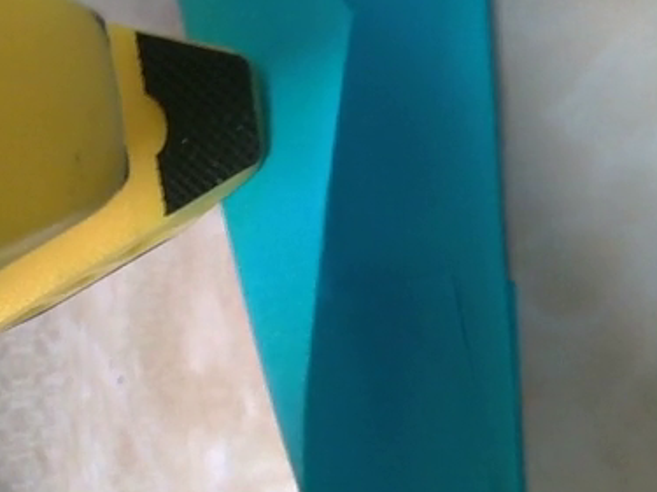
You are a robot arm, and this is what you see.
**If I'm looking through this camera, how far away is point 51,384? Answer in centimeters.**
Looks like 29.3 cm.

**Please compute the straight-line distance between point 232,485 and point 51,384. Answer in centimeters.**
17.5 cm or so.

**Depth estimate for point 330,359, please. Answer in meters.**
About 0.102 m.

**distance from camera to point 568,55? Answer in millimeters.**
About 82 mm from the camera.

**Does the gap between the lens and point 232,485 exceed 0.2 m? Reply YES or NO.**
NO

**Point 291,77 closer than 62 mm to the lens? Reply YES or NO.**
NO

